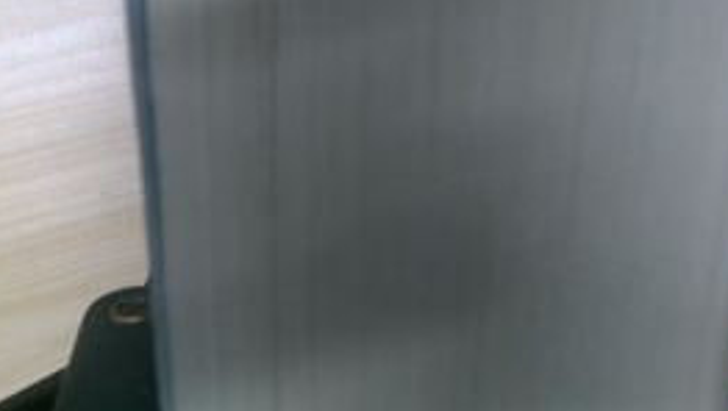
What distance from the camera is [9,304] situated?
266 millimetres

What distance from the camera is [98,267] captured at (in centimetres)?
27.1

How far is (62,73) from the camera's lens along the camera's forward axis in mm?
251

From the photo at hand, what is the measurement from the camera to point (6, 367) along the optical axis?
0.272 metres

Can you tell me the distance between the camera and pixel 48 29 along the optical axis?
247 millimetres

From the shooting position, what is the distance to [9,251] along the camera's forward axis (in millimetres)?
262

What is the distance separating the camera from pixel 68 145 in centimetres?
25.8

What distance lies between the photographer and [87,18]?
0.817 feet

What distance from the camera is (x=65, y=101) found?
0.254m
